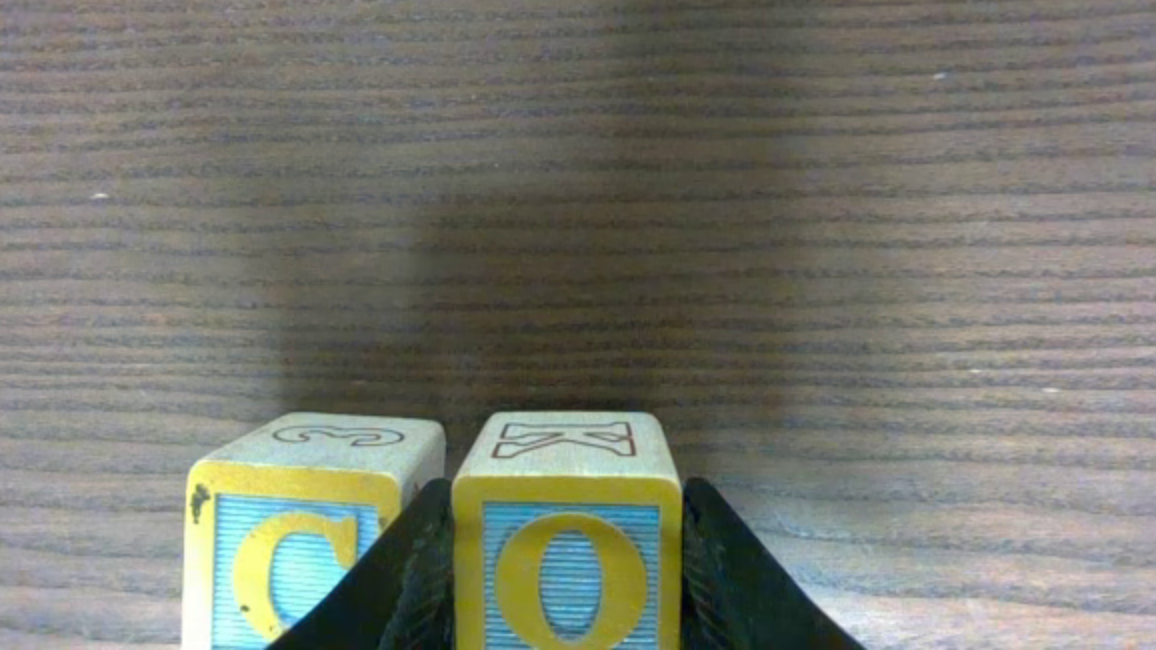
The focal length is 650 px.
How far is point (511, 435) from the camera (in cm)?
9.9
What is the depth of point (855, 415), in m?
0.115
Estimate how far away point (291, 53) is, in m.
0.115
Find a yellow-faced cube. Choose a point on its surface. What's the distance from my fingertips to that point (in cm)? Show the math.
Where the fingertips would meet: at (548, 521), depth ≈ 9.5 cm
Yellow-faced cube: at (565, 489), depth ≈ 8.0 cm
Forward = object depth - fingertip depth = 8.0 - 9.5 = -1.5 cm
Right of the fingertips ≈ 0.2 cm
Down from the fingertips ≈ -0.9 cm
Total distance = √(forward² + right² + down²) = √((-1.5)² + 0.2² + (-0.9)²) = 1.8 cm
